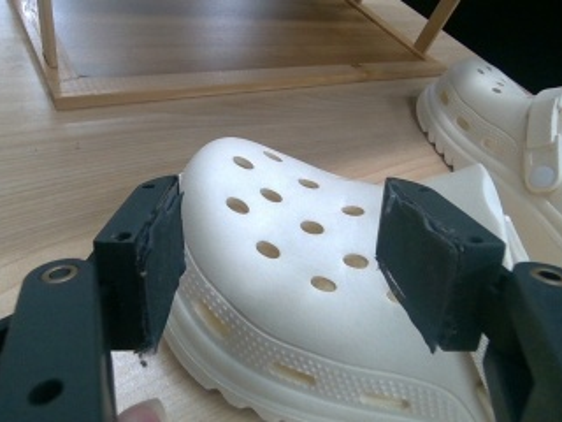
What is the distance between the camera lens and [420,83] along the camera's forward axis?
0.472m

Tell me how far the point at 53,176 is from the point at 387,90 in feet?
1.134

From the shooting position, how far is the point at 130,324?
7.8 centimetres

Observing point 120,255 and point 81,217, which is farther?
point 81,217

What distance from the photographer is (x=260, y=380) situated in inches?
5.85

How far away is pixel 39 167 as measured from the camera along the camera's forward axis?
0.684 ft

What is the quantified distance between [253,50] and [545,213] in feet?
0.937

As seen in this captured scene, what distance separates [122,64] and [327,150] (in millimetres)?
176

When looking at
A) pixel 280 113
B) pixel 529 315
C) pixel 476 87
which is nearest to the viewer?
pixel 529 315

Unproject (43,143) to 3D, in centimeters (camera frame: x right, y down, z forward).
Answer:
(-14.3, -4.1, 22.0)

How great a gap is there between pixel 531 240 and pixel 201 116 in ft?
0.853

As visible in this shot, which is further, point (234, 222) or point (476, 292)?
point (234, 222)

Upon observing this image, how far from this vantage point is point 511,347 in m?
0.073

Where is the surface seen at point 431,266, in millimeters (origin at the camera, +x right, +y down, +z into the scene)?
(33, 12, 87)

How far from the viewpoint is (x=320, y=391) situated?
146mm

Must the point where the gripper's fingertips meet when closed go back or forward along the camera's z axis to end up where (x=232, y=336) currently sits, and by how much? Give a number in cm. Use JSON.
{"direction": "forward", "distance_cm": 3.8}

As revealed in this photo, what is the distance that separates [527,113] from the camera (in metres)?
0.305

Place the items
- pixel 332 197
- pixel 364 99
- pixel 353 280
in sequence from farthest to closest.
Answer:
pixel 364 99 → pixel 332 197 → pixel 353 280

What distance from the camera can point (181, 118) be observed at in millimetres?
278

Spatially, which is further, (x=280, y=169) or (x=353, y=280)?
(x=280, y=169)

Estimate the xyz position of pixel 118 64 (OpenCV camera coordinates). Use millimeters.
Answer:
(-127, -114, 289)

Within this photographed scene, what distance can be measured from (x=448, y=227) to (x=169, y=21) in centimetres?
36.4

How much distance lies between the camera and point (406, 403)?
0.475 ft

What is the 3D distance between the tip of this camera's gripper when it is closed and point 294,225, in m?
0.054

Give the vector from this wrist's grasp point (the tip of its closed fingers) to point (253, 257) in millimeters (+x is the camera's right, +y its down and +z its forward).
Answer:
(-9, 22, 38)

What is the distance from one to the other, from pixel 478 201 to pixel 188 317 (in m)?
0.124

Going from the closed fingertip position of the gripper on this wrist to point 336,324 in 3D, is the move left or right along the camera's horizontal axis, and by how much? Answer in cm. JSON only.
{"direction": "right", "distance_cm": 2.2}
